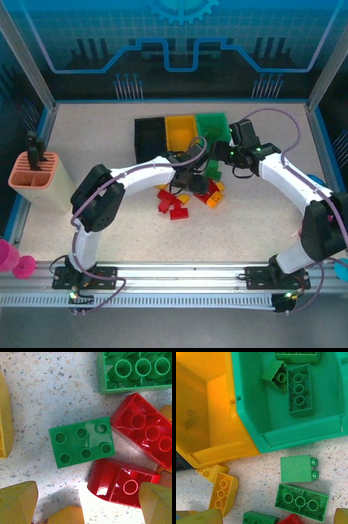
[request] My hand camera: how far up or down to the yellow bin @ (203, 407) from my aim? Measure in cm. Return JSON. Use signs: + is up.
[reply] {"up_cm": 1.8}
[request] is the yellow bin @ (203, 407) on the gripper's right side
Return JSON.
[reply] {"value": false}
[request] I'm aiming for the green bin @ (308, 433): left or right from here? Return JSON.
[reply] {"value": "right"}
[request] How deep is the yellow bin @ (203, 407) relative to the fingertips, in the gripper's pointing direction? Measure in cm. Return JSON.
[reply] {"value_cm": 23.5}
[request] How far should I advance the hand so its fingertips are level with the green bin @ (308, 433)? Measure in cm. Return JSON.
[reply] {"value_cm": 11.8}
